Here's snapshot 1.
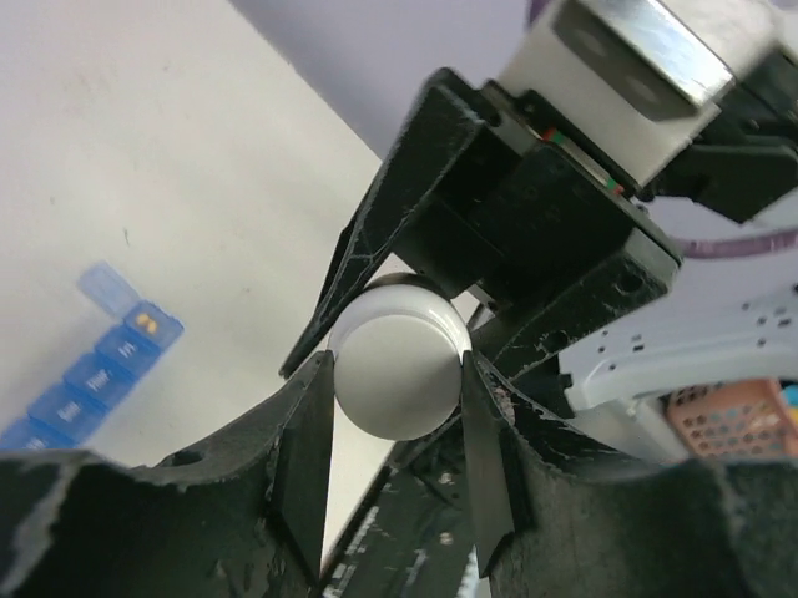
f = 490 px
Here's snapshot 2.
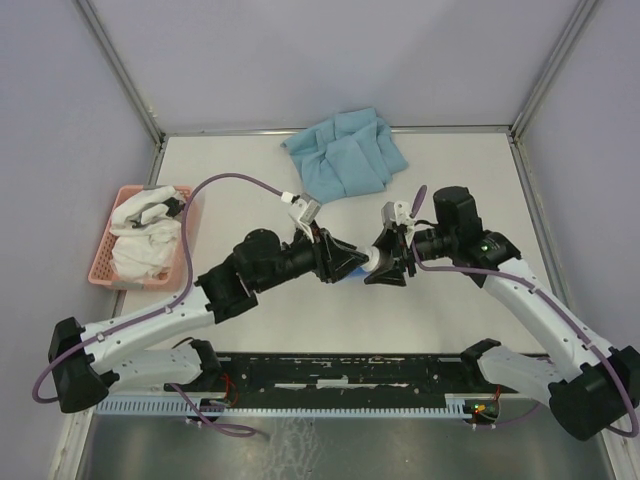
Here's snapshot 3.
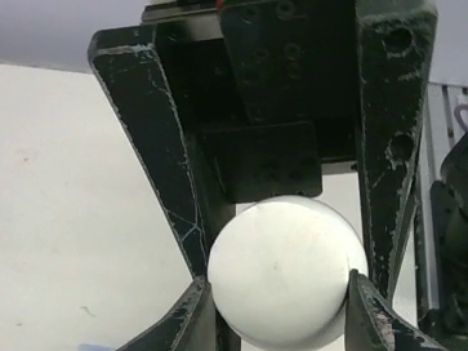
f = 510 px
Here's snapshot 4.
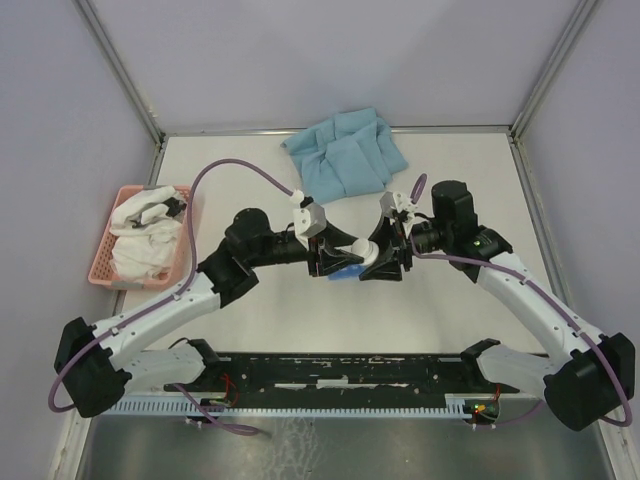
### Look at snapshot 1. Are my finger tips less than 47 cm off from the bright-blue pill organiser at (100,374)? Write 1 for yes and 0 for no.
1

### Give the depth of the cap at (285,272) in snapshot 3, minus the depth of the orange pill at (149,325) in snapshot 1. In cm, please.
-23.6 cm.

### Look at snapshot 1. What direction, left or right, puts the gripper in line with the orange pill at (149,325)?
Left.

